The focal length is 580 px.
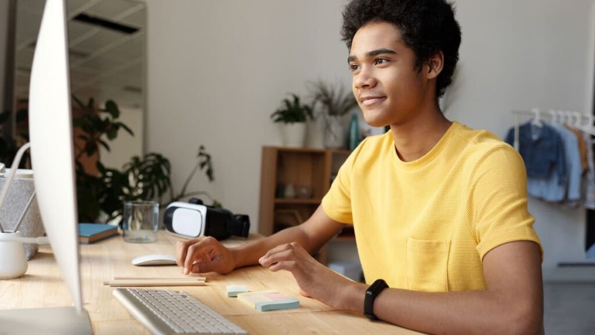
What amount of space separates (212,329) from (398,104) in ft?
2.35

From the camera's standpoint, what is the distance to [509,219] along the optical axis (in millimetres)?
1045

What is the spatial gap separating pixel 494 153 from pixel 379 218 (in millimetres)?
354

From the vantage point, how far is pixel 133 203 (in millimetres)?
1805

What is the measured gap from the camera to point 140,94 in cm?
377

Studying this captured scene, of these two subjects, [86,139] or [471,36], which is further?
[471,36]

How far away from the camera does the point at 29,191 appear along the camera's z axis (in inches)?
56.3

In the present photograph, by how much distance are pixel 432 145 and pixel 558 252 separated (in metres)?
4.46

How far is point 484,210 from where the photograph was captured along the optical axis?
111 cm

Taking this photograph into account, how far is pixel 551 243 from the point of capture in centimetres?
521

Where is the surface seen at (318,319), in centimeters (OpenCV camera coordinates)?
(4, 26, 100)

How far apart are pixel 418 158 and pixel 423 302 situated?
459 millimetres

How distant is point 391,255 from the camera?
1.35 m

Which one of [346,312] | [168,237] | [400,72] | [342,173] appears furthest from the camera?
[168,237]

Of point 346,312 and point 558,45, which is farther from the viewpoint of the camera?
point 558,45

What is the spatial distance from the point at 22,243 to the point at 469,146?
3.26ft

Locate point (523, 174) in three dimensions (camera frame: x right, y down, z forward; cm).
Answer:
(44, 1, 113)

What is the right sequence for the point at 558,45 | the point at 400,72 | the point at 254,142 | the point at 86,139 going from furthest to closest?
the point at 558,45
the point at 254,142
the point at 86,139
the point at 400,72

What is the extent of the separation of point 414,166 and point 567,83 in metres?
4.59

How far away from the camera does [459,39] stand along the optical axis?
1453 millimetres

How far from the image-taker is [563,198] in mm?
4727

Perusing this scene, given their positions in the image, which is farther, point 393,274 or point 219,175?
point 219,175

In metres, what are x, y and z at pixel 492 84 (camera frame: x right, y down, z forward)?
(1.66, -0.71, 4.96)
